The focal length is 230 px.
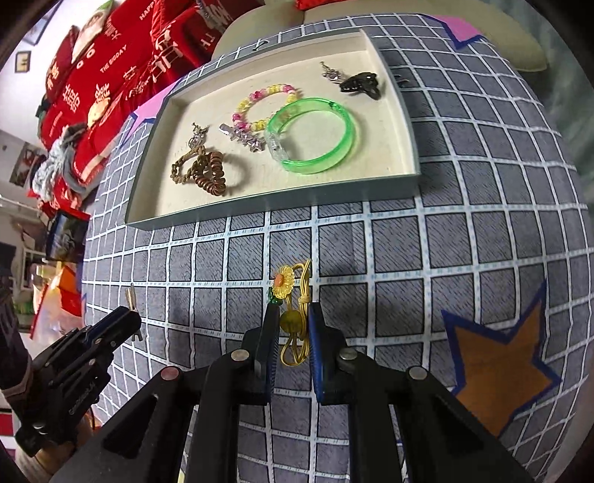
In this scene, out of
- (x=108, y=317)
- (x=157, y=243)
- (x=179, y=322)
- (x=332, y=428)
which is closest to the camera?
(x=332, y=428)

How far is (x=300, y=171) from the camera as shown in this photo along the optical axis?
0.576 ft

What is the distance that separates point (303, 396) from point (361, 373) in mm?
109

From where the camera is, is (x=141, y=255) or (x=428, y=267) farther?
(x=141, y=255)

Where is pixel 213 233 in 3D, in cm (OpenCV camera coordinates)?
(-7.6, -0.8, 20.1)

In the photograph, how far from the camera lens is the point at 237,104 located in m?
0.232

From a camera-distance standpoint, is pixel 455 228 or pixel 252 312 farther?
pixel 252 312

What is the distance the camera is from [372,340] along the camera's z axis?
0.137 metres

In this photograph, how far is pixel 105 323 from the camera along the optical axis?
13.7 cm

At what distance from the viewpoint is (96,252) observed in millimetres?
297

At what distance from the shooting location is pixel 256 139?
19.9 centimetres

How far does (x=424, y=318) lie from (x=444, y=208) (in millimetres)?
78

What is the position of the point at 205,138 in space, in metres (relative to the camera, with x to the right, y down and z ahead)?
(-0.106, -0.121, 0.235)

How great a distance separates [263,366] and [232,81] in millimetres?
326

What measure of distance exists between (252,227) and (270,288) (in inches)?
2.06

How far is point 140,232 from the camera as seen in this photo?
0.809 feet

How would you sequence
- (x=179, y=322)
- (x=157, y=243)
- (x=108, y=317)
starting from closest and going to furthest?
(x=108, y=317) → (x=179, y=322) → (x=157, y=243)

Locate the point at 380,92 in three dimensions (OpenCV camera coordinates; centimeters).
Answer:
(7.9, -14.1, 17.3)

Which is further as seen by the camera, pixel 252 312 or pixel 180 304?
pixel 180 304

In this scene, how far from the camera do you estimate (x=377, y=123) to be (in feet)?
0.555

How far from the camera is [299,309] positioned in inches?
4.59

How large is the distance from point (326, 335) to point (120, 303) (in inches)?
11.75

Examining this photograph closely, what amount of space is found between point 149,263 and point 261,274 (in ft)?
0.497
